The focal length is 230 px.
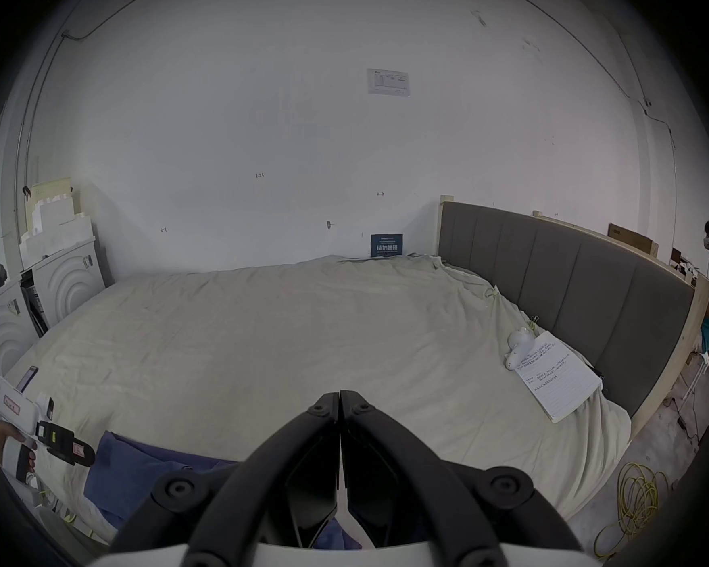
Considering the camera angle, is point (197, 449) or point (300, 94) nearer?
point (197, 449)

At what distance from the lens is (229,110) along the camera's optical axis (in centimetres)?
84.9

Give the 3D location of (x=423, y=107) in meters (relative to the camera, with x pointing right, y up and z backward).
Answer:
(0.383, 0.959, -0.980)

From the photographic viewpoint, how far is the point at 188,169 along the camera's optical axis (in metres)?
0.926

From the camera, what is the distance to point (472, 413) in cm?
33.4

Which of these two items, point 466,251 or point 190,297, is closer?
point 190,297

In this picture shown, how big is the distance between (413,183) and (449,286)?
663mm

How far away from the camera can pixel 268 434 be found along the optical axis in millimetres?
304

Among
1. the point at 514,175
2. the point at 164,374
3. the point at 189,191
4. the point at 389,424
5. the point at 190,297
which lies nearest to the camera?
the point at 389,424

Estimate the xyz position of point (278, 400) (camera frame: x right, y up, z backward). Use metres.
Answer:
(-0.138, -0.215, -0.371)

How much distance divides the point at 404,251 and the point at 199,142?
4.273ft

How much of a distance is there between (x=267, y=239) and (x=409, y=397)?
104.9 centimetres

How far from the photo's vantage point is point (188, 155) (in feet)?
2.946

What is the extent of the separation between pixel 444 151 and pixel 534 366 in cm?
115.8

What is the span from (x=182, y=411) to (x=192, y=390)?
5.7cm

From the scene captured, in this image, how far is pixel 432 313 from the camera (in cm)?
62.9

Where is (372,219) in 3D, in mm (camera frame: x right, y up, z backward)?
(95, 340, -1191)

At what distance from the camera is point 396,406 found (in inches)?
14.31

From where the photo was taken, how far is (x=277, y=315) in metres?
0.639

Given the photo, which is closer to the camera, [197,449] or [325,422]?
[325,422]

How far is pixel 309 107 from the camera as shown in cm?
92.2

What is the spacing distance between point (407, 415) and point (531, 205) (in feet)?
5.563

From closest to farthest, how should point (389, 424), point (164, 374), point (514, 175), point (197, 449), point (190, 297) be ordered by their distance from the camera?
point (389, 424) < point (197, 449) < point (164, 374) < point (190, 297) < point (514, 175)
